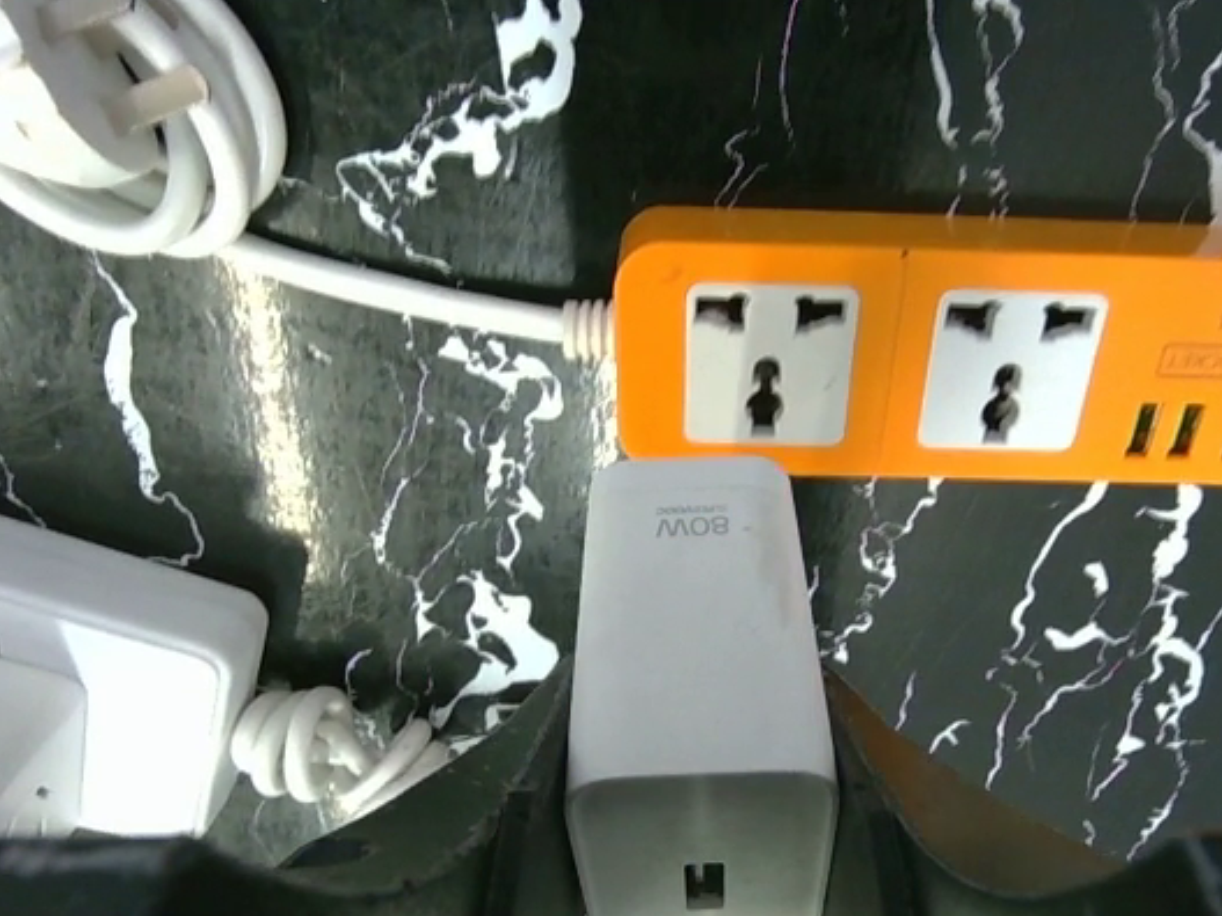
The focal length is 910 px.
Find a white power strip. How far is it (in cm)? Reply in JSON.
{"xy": [68, 620], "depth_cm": 21.5}
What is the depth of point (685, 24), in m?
0.178
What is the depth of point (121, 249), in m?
0.176
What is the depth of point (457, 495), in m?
0.233
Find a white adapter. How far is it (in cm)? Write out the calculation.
Position in the image: (703, 794)
Edge pixels: (572, 722), (827, 711)
Apparent size = sqrt((827 - 572)^2 + (722 - 711)^2) = 255 px
Physical size: about 3.2 cm
Distance from the camera = focal length * physical size / apparent size = 910 * 3.2 / 255 = 11.4 cm
